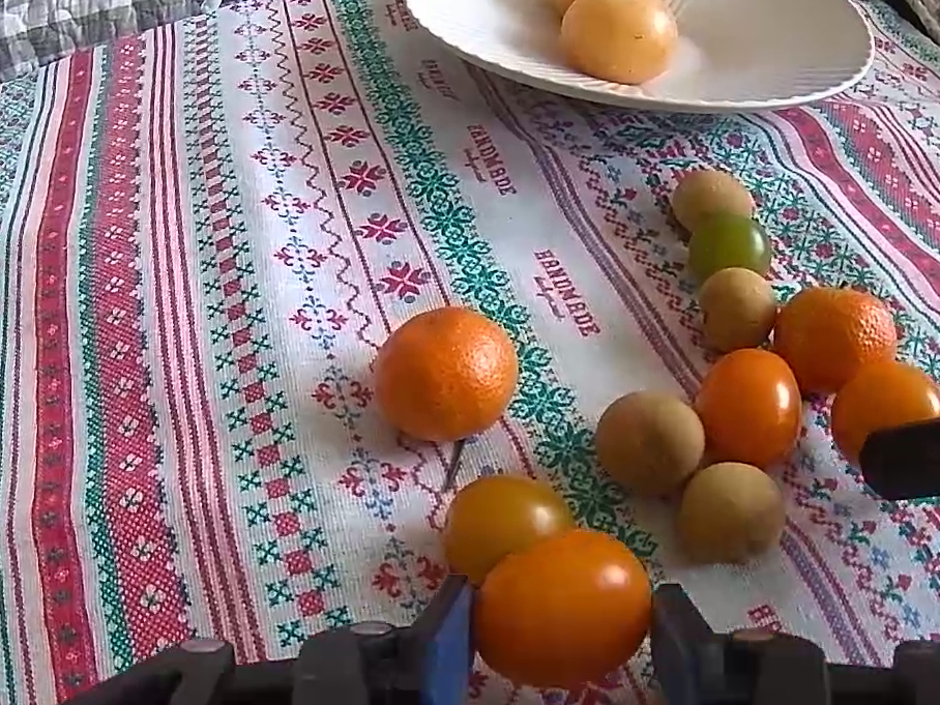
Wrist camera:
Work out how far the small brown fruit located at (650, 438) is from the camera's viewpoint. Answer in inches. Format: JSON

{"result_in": 7.7}

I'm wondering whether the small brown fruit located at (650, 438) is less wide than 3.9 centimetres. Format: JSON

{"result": true}

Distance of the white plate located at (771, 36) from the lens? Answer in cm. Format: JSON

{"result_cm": 33.0}

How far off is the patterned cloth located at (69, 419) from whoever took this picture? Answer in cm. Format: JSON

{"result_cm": 20.5}

